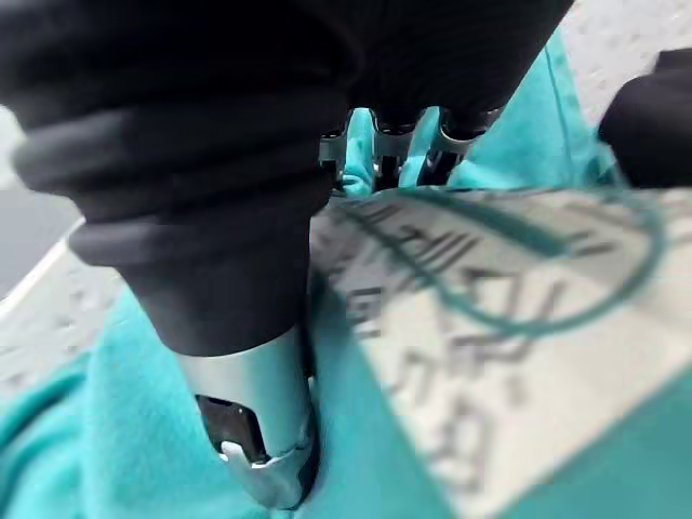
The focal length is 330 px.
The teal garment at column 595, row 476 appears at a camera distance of 4.2 cm.
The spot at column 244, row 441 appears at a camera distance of 6.7 cm.
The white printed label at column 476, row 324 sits 5.7 cm from the camera.
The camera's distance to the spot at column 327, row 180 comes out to 6.1 cm.
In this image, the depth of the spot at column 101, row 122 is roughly 4.1 cm.
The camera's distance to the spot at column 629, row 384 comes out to 4.4 cm.
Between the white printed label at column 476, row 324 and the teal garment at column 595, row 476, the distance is 2.5 cm.
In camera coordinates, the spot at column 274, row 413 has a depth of 6.6 cm.
